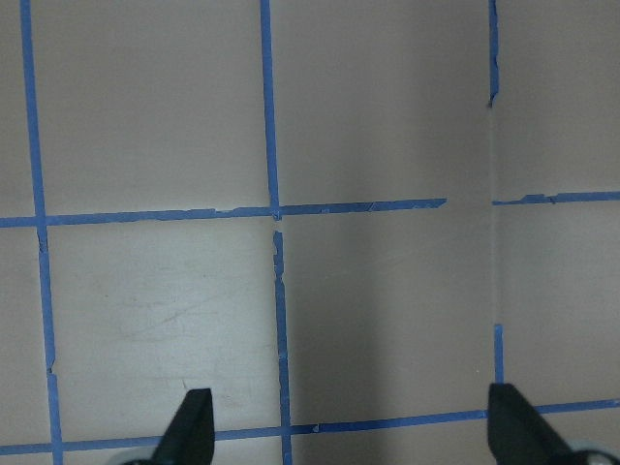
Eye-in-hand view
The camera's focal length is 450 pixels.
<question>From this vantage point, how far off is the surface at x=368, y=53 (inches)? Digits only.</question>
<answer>18.8</answer>
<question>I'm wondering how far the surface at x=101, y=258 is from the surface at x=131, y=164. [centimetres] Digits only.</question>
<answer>10.2</answer>
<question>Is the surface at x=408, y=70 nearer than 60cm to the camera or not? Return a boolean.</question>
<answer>True</answer>
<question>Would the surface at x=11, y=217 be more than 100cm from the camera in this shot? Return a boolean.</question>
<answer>False</answer>
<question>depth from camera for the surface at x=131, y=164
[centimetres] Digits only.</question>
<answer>46.4</answer>
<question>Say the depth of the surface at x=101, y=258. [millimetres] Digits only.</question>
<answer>467</answer>
